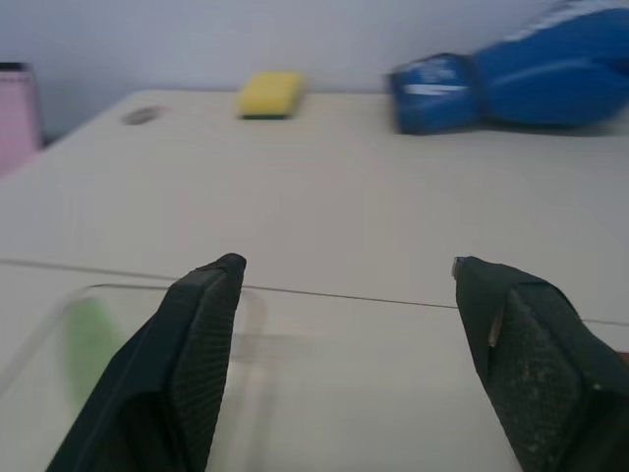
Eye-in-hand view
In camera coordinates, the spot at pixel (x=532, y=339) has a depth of 0.07 meters.
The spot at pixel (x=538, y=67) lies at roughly 0.39 meters from the camera.
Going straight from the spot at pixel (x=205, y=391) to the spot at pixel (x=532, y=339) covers 0.06 meters.
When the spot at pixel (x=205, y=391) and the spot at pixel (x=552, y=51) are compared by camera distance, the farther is the spot at pixel (x=552, y=51).
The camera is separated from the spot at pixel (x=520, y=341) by 0.07 meters.
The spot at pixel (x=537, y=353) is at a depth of 0.06 meters.
